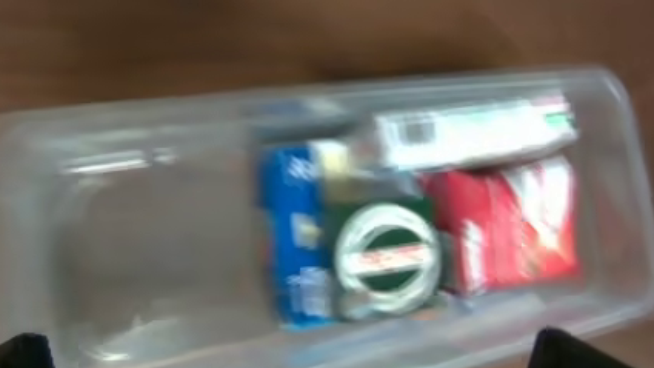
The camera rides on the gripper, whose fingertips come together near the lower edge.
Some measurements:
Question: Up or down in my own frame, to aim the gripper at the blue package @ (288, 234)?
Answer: down

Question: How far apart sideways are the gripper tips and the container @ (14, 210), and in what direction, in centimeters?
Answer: left by 14.1 cm

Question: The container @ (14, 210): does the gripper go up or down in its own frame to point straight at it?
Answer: down

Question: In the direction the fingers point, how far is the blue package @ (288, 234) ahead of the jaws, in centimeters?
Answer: 16.3 cm

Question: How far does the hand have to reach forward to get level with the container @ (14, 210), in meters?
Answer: 0.159 m

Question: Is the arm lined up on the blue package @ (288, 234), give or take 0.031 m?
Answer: no

